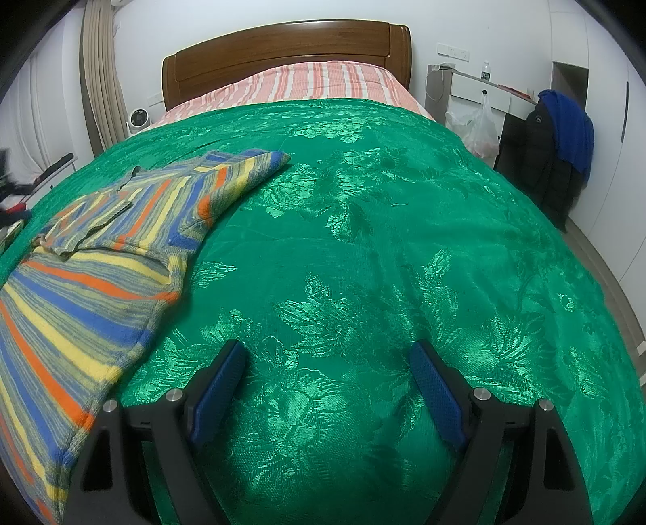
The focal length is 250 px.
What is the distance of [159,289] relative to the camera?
0.396 feet

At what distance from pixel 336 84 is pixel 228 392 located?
139.9cm

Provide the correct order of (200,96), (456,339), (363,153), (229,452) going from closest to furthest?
(229,452) → (456,339) → (363,153) → (200,96)

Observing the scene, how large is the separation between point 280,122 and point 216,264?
16.76 inches

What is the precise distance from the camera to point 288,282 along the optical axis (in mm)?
129

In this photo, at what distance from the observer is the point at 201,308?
0.392 ft

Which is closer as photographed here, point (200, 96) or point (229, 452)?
point (229, 452)

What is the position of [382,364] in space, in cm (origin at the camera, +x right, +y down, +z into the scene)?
(2.4, 3.7, 9.8)

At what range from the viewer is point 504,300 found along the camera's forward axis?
108mm

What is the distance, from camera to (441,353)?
0.095 m

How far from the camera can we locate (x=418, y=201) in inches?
7.06

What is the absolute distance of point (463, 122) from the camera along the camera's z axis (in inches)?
41.73

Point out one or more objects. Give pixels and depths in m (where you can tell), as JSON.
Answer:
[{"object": "blue garment", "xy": [569, 125]}, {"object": "black coat", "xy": [532, 158]}, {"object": "wooden headboard", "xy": [282, 44]}, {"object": "pink striped sheet", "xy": [315, 81], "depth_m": 1.020}, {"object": "plastic bag", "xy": [478, 129], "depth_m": 1.047}, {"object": "white desk", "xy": [480, 91], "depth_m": 0.896}]

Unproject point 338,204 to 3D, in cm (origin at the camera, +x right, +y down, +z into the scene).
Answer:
(1.0, -5.2, 17.8)

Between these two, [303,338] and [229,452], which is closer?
[229,452]

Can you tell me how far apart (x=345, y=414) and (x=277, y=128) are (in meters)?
0.450

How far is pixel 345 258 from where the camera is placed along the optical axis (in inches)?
5.48

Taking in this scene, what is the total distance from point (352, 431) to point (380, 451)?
1.4 centimetres
